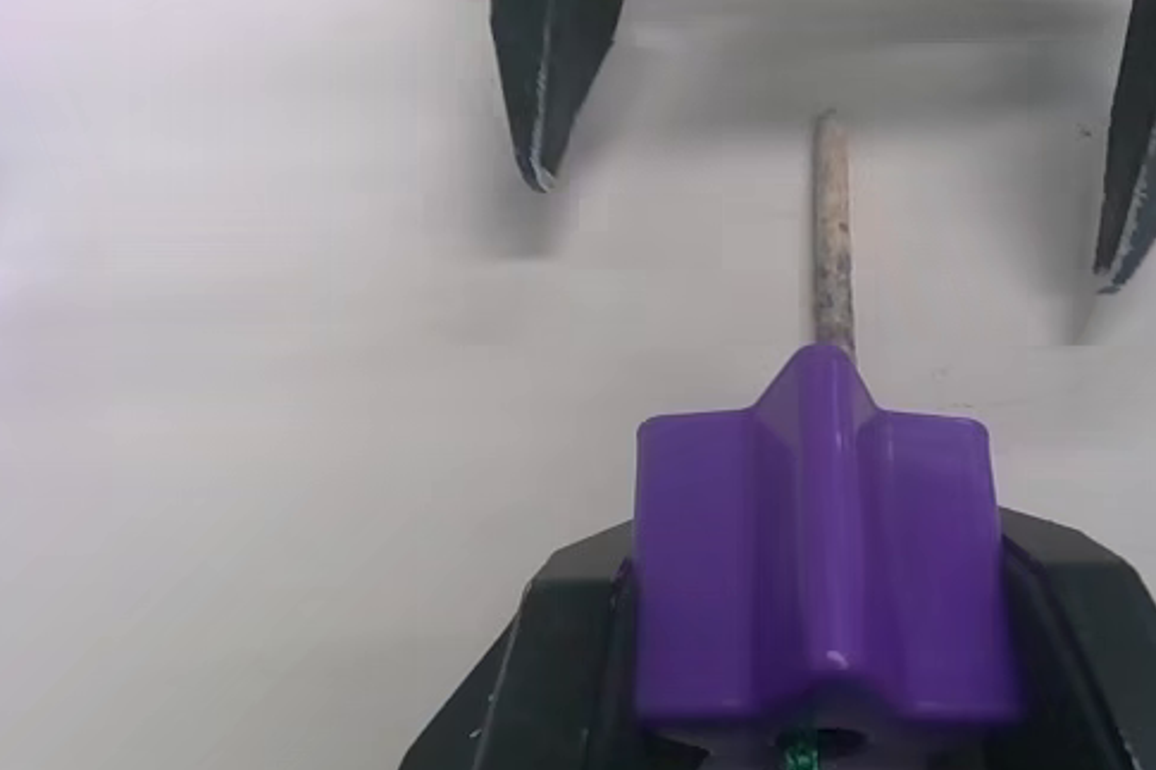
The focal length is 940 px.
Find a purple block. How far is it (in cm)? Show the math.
Location: (821, 542)
Edge pixels: (637, 571), (999, 565)
Apparent size = sqrt((999 - 637)^2 + (571 - 565)^2) = 362 px
Actual size: about 3.0 cm
Depth = focal length * actual size / apparent size = 940 * 3.0 / 362 = 7.8 cm
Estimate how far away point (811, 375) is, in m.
0.08
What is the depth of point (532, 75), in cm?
11.4
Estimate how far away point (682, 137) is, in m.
0.14
